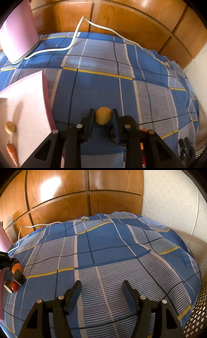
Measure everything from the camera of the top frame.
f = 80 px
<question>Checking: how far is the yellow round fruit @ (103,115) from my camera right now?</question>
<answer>Approximately 4.3 in.</answer>
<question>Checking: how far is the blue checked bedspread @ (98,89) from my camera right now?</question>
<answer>Approximately 6.0 in.</answer>
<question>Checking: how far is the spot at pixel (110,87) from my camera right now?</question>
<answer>Approximately 6.3 in.</answer>
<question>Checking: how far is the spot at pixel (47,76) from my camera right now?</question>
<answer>Approximately 5.4 in.</answer>
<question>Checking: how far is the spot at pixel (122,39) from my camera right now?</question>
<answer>Approximately 9.9 in.</answer>
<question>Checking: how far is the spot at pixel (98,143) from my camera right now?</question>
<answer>Approximately 4.2 in.</answer>
